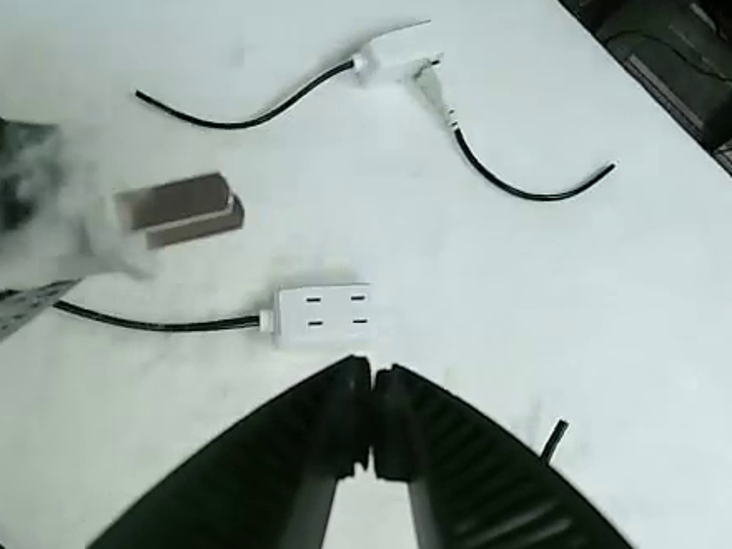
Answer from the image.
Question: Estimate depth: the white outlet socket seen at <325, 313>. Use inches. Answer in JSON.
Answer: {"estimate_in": 15.5}

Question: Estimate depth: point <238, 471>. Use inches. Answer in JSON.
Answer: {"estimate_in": 4.0}

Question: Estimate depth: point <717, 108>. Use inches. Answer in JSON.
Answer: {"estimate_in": 61.3}

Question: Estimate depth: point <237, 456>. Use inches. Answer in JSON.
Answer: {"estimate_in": 4.1}

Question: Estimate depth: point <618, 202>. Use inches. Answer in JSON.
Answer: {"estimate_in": 18.6}

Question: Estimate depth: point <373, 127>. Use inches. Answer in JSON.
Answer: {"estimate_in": 17.7}

